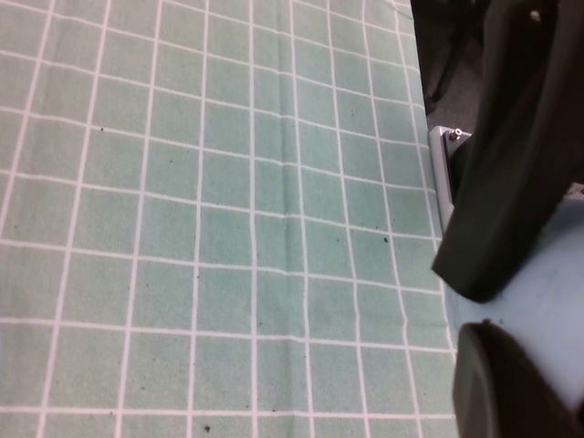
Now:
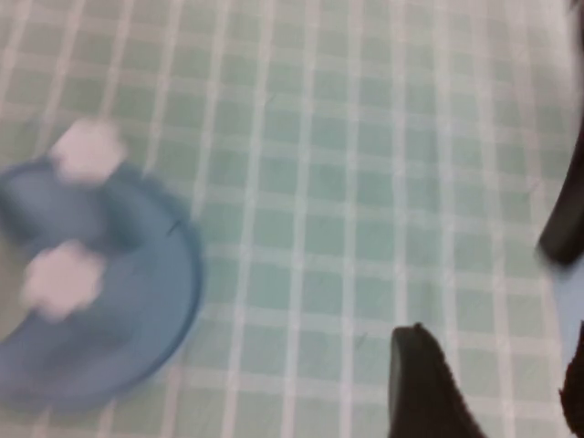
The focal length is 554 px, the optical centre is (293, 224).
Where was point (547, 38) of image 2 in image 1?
[394, 91]
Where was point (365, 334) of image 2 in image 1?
[217, 412]
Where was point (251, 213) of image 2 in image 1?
[70, 267]
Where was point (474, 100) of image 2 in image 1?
[328, 146]
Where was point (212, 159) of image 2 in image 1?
[18, 197]
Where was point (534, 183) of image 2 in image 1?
[390, 233]
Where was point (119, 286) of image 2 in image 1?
out of view
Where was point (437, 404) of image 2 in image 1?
on the gripper
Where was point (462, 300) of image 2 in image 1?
[326, 362]
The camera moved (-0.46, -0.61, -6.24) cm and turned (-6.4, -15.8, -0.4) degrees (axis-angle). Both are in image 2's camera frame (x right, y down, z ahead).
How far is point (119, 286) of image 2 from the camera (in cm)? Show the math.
Same point in image 1: out of view, so can't triangulate
Depth by eye ≈ 38.5 cm
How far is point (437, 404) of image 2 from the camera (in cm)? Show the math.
Same point in image 1: it moves with the camera, so can't triangulate
Depth by eye ≈ 8.2 cm
